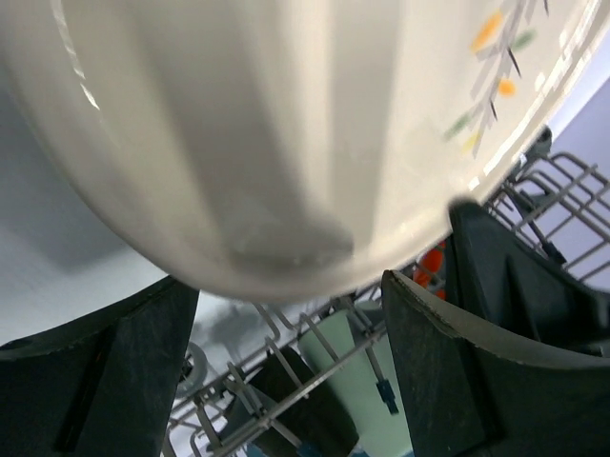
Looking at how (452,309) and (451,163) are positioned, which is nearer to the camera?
(452,309)

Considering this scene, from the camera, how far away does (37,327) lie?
16.4 centimetres

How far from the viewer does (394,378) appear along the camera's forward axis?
0.248 metres

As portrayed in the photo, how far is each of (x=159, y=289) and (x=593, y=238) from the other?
25.31 inches

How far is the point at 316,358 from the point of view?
0.928 feet

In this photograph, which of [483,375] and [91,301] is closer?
[483,375]

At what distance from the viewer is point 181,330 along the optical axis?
13.0cm

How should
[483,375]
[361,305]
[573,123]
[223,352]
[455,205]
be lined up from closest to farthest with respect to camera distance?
[483,375]
[455,205]
[361,305]
[223,352]
[573,123]

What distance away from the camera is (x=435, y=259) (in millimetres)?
366

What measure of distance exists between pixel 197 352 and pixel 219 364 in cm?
13.5

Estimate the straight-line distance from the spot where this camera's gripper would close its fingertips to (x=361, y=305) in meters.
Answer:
0.132

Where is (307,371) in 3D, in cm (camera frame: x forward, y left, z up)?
(27.2, -0.3, -10.3)

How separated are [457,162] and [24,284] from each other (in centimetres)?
19.3

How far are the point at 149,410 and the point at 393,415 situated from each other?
18.9 cm

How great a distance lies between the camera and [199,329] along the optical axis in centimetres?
27.6

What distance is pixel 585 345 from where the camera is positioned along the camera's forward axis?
17.5cm

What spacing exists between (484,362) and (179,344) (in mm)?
99

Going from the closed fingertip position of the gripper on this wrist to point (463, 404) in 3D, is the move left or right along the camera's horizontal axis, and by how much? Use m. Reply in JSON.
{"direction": "right", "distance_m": 0.037}

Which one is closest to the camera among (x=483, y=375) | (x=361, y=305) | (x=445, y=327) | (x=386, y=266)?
(x=483, y=375)

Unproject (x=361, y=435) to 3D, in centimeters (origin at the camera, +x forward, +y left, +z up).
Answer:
(26.3, -4.1, -14.6)

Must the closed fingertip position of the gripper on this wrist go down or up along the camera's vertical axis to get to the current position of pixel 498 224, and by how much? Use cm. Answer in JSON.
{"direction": "up", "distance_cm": 2.1}

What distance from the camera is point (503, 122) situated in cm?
18.0

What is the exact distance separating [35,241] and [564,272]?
23.0 centimetres

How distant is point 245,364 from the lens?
10.23 inches

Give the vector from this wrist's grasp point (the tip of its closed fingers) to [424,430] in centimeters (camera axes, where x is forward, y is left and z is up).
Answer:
(-5.3, -3.7, -3.5)

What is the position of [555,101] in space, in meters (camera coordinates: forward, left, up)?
(0.178, -0.121, 0.062)
